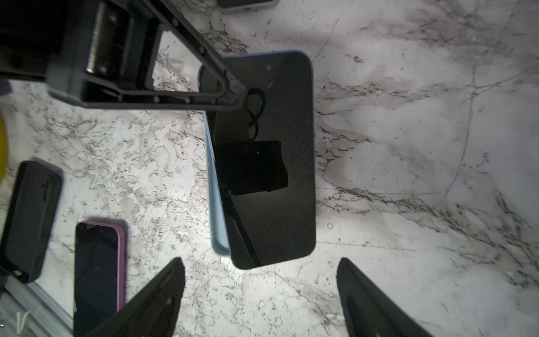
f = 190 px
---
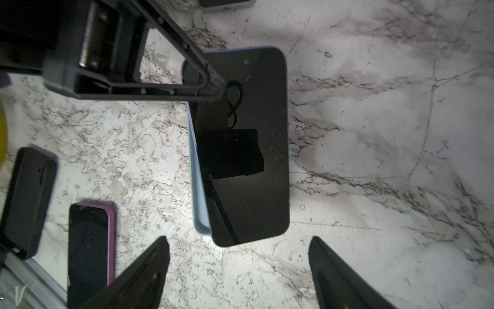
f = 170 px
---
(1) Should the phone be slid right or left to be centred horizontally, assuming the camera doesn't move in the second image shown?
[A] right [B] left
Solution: [A] right
